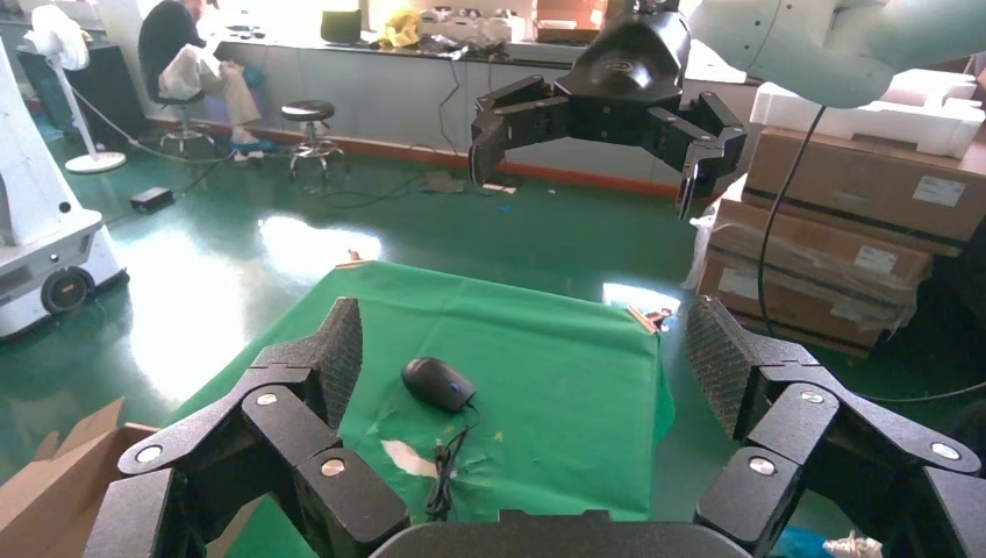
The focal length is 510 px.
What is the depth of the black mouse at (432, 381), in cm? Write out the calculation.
Actual size ≈ 9.4 cm
Edges: (410, 363), (463, 406)
Size in pixels = √((463 − 410)² + (406 − 363)²) = 68 px
Depth = focal length × actual size / size in pixels = 510 × 9.4 / 68 = 70.5 cm
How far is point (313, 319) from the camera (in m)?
0.794
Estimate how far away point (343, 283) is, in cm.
88.0
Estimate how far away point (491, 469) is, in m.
0.582
